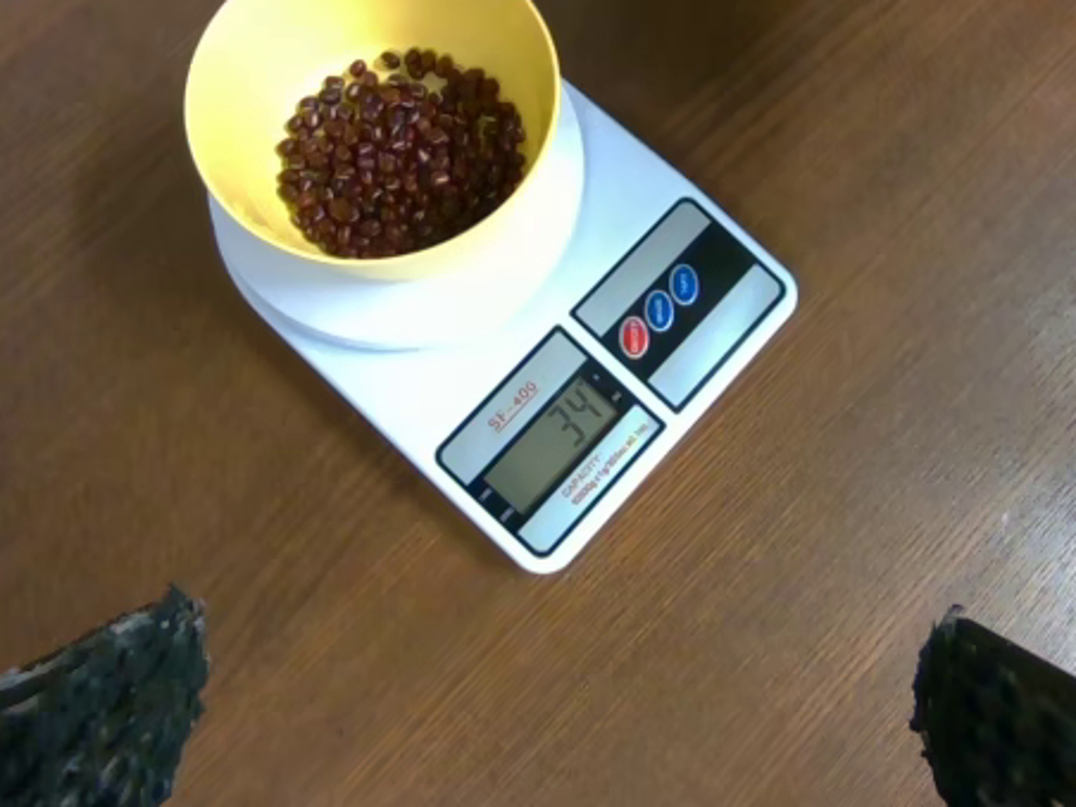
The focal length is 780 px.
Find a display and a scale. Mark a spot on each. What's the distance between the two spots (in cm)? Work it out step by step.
Display: at (574, 422), depth ≈ 28.7 cm
Scale: at (536, 367), depth ≈ 28.8 cm
Gap across the image ≈ 2.5 cm
Depth gap = 28.8 − 28.7 = 0.1 cm
Straight-line distance = √(gap across the image² + depth gap²) = √(2.5² + 0.1²) = 2.5 cm
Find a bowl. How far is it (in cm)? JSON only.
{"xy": [336, 5], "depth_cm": 27.5}
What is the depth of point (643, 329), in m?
0.295
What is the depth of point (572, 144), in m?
0.297
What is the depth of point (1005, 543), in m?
0.295
